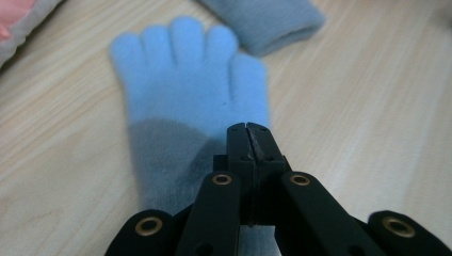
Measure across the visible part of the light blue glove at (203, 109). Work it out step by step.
Physical size ≈ 6.7 cm
Edges: (129, 125), (265, 97)
Size in pixels = √((265 − 129)² + (125 − 97)²) = 139 px
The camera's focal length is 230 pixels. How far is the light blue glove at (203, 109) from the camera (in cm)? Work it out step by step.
Depth = focal length × physical size / size in pixels = 230 × 6.7 / 139 = 11.1 cm
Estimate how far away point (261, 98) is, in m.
0.115
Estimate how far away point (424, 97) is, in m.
0.148
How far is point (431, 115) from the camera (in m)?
0.143
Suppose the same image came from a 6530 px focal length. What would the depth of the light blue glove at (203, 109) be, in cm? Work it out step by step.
Depth = focal length × physical size / size in pixels = 6530 × 6.7 / 139 = 314.8 cm
